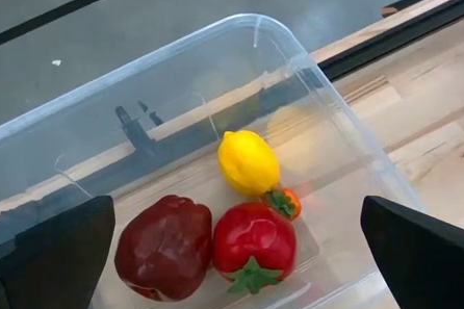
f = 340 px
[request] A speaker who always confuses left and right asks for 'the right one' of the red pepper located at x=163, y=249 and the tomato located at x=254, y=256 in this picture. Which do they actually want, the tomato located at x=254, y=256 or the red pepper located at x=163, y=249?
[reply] the red pepper
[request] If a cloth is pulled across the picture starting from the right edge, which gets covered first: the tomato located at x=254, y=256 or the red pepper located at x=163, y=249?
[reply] the tomato
